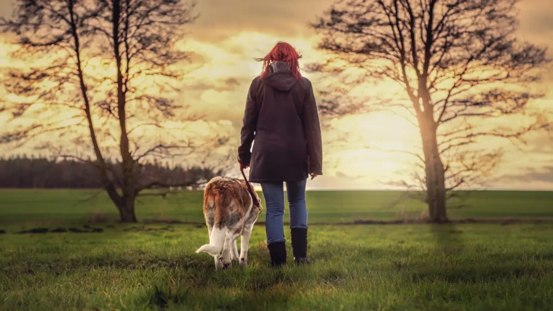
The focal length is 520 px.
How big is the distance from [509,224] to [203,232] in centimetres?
1293

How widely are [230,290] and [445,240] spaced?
35.3ft

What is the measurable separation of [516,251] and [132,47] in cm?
1530

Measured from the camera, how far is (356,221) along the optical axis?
2091 cm

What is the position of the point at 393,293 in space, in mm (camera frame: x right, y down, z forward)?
(1017, 1199, 4488)

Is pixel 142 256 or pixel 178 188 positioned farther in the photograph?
pixel 178 188

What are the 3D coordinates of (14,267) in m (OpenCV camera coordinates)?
(-3.64, 1.56, 7.21)

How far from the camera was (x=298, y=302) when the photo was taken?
4.27 m

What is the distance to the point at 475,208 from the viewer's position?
99.9 feet

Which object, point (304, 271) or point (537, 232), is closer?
point (304, 271)

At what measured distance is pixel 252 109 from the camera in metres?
6.34

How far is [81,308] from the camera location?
4.39 metres

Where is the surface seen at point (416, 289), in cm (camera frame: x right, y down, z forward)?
(126, 120, 467)

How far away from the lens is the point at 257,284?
538 cm

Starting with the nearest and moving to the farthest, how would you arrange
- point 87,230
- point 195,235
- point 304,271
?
point 304,271, point 195,235, point 87,230

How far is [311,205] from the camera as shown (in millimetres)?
29781

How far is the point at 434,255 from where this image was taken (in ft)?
25.7

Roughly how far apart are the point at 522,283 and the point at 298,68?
11.2 feet

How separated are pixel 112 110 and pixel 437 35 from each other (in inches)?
475

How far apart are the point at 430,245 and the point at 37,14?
51.4 ft

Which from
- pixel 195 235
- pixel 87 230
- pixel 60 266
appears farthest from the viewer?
pixel 87 230

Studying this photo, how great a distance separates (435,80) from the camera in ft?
60.6

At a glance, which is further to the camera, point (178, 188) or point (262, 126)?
point (178, 188)
